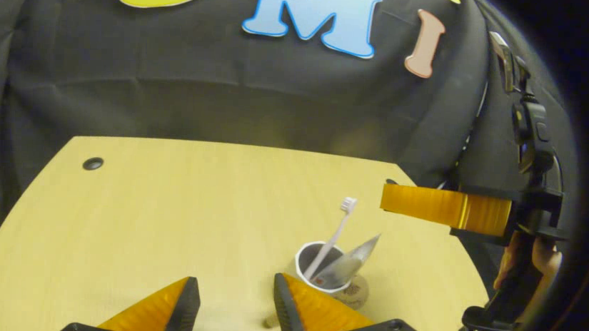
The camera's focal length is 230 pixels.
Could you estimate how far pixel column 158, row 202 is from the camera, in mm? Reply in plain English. The camera is separated from pixel column 158, row 202 by 385 millimetres.
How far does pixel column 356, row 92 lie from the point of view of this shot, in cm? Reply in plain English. Pixel column 356, row 92 appears at a camera distance of 79.1 centimetres.
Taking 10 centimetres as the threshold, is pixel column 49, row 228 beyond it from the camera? yes
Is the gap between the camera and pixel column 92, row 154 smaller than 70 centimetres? yes
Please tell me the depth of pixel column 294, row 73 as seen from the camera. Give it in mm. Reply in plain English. Looking through the camera, pixel column 294, row 73 is about 714 millimetres away.
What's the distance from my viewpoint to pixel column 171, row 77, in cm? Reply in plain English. The z-distance from the camera to pixel column 171, row 77 is 59.2 centimetres.
